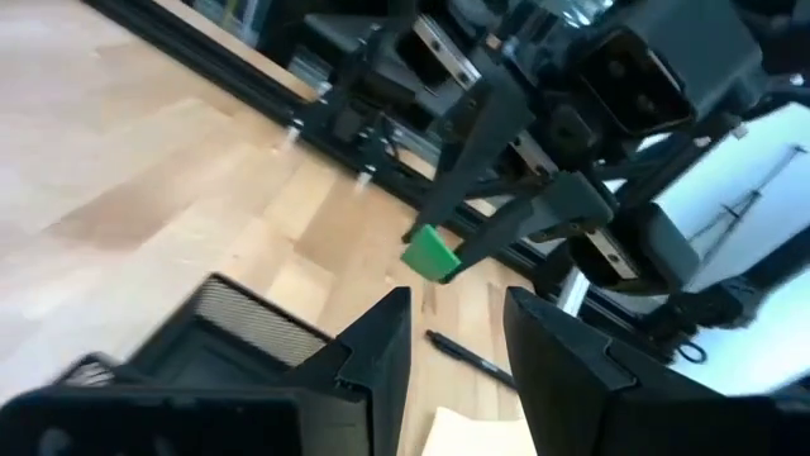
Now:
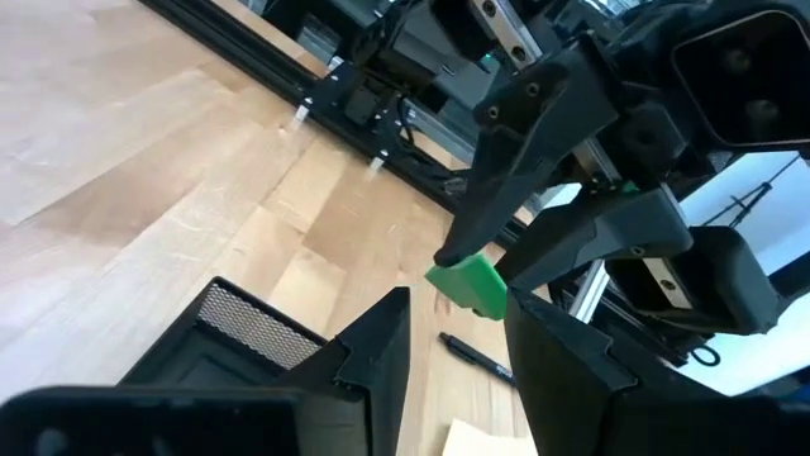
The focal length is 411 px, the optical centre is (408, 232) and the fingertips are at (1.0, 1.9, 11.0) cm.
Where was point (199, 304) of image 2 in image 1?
[198, 300]
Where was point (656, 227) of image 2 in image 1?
[582, 203]
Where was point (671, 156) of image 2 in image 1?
[586, 145]
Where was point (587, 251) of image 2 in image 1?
[527, 227]
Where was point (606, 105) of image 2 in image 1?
[526, 111]
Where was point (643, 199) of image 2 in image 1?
[568, 181]
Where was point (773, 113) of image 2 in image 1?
[651, 104]
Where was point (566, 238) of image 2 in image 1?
[507, 217]
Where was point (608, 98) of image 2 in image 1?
[527, 105]
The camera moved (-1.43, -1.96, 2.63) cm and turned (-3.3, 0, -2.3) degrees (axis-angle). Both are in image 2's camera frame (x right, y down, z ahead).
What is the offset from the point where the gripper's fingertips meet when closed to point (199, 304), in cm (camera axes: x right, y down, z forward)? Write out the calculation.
Same point in image 1: (198, 300)
Lens distortion: small
Without the rotation = (198, 300) rotated by (3.3, 0, 2.3) degrees = (197, 267)
Disparity in y = 267 − 304 = -37 px
Pixels from centre = 267 − 232 = 35 px
Depth = (focal length × move down − pixels from centre × move ahead) ÷ disparity = (411 × (-1.96) − 35 × 2.63) ÷ (-37) = (-805.56 − 92.05) ÷ (-37) = -897.61 ÷ (-37) = 24.3 cm
Right of the camera = (x − centre x) × depth ÷ focal length = (199 − 408) × 24.3 ÷ 411 = -12.4 cm
Down from the camera = (y − centre y) × depth ÷ focal length = (304 − 232) × 24.3 ÷ 411 = 4.3 cm
From the fingertips = (right, down, depth) − fingertips = (-12.4, 4.3, 24.3) − (1.0, 1.9, 11.0) = (-13.4, 2.4, 13.3) cm
Between the fingers? no
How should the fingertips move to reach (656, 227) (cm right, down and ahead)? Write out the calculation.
Same point in image 1: (582, 203)
Lens distortion: small
Without the rotation = (582, 203) rotated by (3.3, 0, 2.3) degrees = (584, 186)
Disparity in x = 584 − 656 = -72 px
Pixels from centre = 584 − 408 = 176 px
Depth = (focal length × move right − pixels from centre × move ahead) ÷ disparity = (411 × (-1.43) − 176 × 2.63) ÷ (-72) = (-587.73 − 462.88) ÷ (-72) = -1050.61 ÷ (-72) = 14.6 cm
Right of the camera = (x − centre x) × depth ÷ focal length = (656 − 408) × 14.6 ÷ 411 = 8.8 cm
Down from the camera = (y − centre y) × depth ÷ focal length = (227 − 232) × 14.6 ÷ 411 = -0.2 cm
From the fingertips = (right, down, depth) − fingertips = (8.8, -0.2, 14.6) − (1.0, 1.9, 11.0) = (7.8, -2.1, 3.6) cm
Between the fingers? no
